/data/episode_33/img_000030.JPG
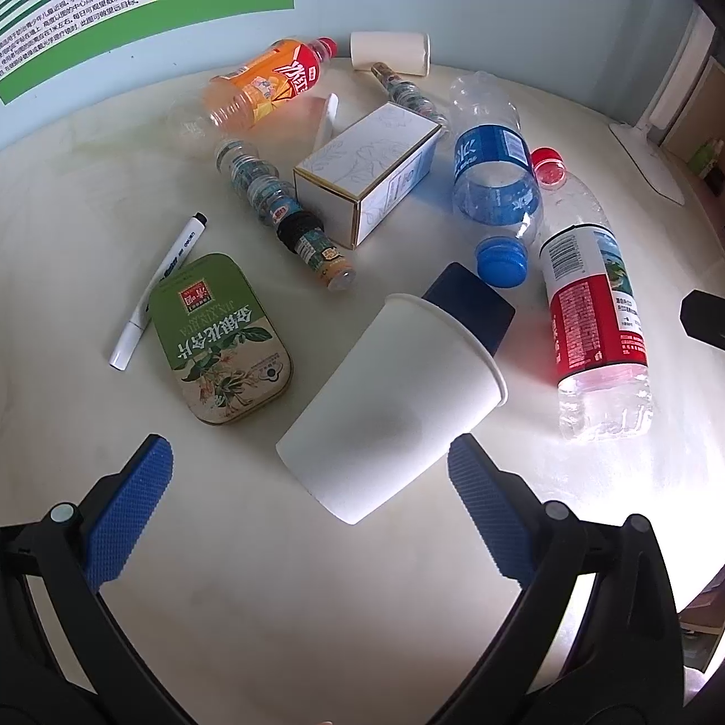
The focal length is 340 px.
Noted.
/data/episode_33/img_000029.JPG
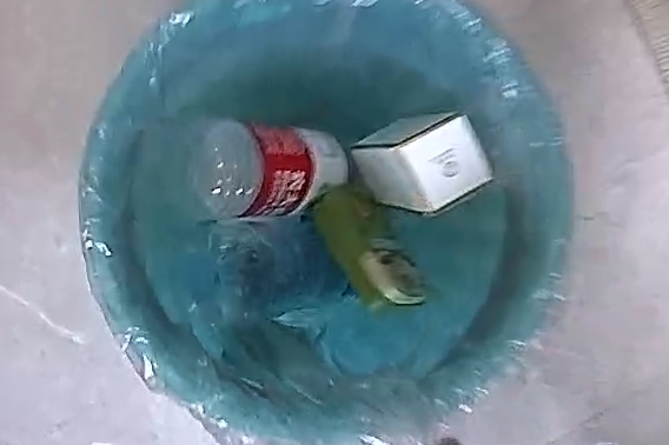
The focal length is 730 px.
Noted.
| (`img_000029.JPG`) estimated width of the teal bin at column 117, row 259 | 24.2 cm. |
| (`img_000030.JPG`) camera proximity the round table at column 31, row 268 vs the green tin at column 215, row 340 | The green tin. |
